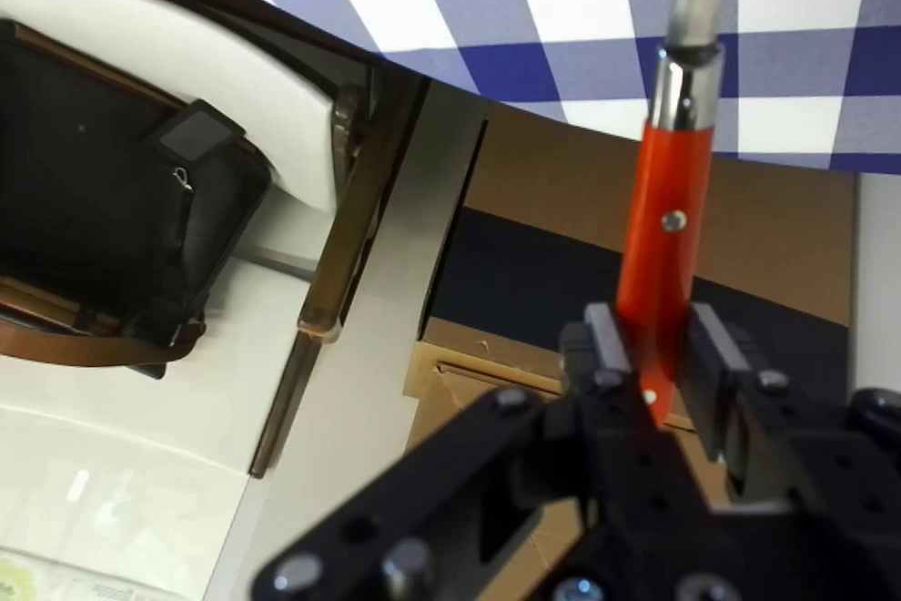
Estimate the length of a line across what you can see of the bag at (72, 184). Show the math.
Physical size ≈ 33.9 cm
Opposite edges: (2, 352), (119, 72)
Size in the image = √((119 - 2)² + (352 - 72)²) = 303 px
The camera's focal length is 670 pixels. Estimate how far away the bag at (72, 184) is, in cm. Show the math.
Depth = focal length · physical size / size in the image = 670 · 33.9 / 303 = 75.0 cm
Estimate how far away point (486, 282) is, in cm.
80.3
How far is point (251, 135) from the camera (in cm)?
83.3
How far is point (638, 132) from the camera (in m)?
0.360
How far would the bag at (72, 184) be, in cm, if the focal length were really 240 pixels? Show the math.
Depth = focal length · physical size / size in the image = 240 · 33.9 / 303 = 26.9 cm
